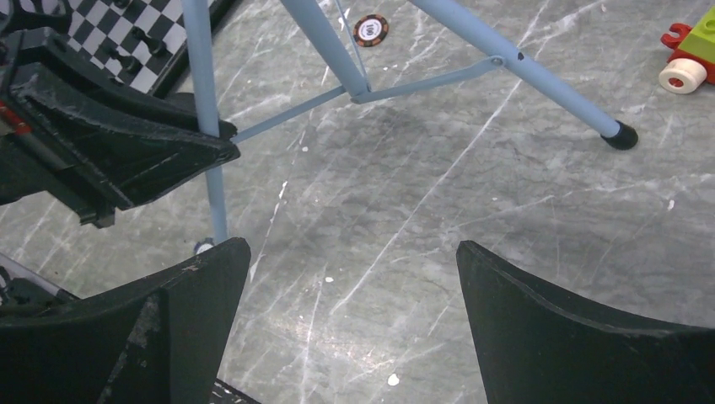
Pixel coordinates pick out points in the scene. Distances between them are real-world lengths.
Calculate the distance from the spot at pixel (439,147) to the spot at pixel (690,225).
203 millimeters.
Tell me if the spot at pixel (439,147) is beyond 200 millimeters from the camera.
Yes.
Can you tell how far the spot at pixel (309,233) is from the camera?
374 millimeters.
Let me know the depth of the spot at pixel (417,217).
341 millimeters.
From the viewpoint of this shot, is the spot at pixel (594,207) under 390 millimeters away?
Yes.
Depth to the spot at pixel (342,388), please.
328 millimeters.
